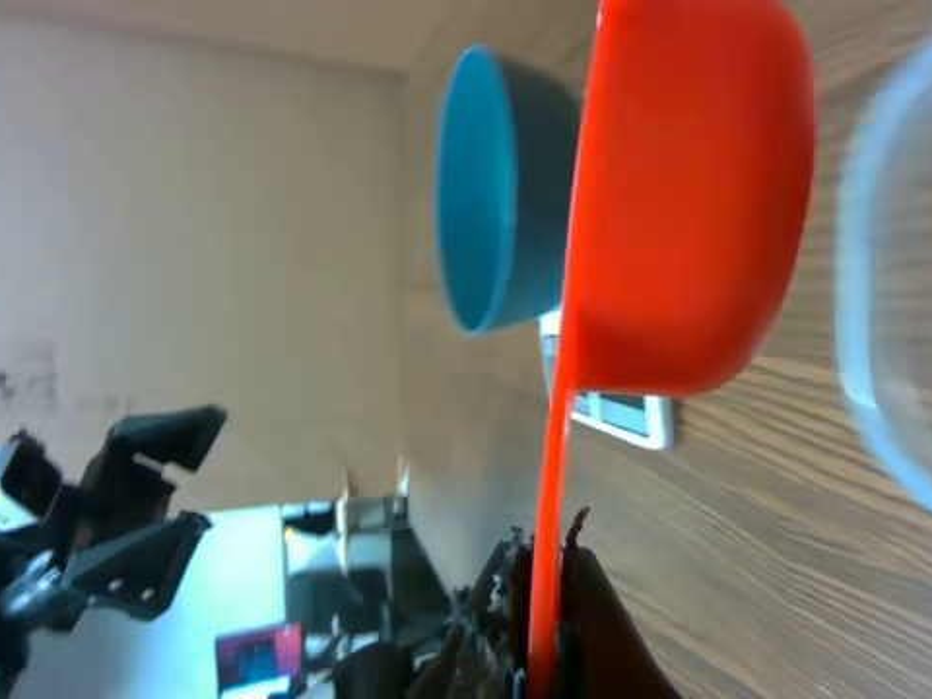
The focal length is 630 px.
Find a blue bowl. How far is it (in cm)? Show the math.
Pixel: (529, 191)
Opposite edges: (488, 330), (516, 64)
Span in the image = √((516 - 488)² + (330 - 64)²) = 267 px
Physical span ≈ 14.1 cm
Depth = focal length · physical span / span in the image = 630 · 14.1 / 267 = 33.3 cm
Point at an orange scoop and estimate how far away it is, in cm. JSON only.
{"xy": [696, 146], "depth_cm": 7.8}
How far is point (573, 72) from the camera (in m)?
0.481
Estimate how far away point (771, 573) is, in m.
0.298
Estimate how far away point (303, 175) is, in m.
1.017
